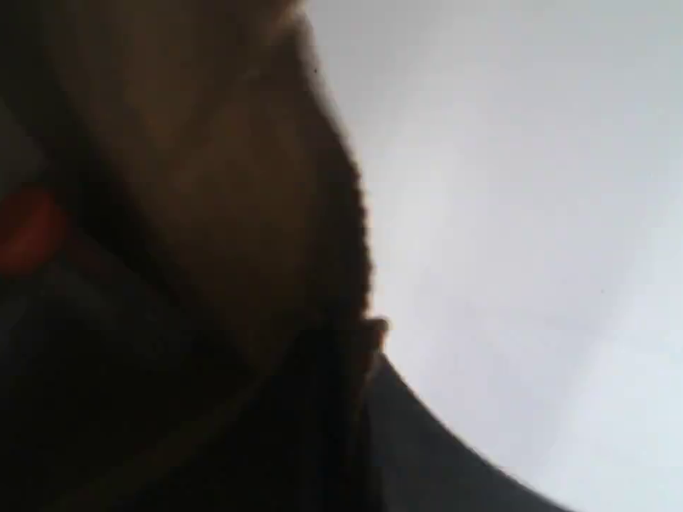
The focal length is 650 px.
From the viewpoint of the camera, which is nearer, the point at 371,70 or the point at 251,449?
the point at 251,449

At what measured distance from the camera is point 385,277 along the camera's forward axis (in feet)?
0.933

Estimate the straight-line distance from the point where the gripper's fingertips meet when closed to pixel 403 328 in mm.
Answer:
165

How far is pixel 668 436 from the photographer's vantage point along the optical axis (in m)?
0.241

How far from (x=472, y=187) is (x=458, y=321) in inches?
2.20

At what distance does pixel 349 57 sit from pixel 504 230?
0.099 metres

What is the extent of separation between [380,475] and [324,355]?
0.117ft

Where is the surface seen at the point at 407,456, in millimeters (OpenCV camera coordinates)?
(7, 22, 74)

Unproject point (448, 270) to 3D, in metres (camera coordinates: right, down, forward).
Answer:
(0.045, 0.006, 0.271)

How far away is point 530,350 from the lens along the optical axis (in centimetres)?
26.0

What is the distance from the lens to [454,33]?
25.5 centimetres

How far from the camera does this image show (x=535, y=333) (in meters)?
0.258

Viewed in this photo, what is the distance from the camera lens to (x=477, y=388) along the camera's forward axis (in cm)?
27.3

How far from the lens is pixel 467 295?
0.268 metres

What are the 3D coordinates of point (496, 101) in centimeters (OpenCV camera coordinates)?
(6.1, -6.1, 25.2)

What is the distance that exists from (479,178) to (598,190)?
4.4cm

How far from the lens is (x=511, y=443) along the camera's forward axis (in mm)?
269

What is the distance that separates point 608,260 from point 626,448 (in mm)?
70

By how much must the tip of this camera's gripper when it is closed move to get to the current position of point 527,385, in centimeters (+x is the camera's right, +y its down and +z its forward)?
(7.5, 2.9, 14.0)

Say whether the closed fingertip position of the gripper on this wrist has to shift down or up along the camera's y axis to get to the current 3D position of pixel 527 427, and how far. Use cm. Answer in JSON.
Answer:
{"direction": "down", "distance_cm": 4.6}

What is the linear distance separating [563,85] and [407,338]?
0.398ft

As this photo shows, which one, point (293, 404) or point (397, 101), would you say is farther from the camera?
point (397, 101)

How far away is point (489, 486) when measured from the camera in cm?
6.7

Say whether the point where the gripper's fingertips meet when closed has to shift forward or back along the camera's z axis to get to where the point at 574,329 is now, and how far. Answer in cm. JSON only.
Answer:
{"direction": "forward", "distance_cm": 12.8}

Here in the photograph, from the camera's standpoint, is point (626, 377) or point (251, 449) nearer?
point (251, 449)
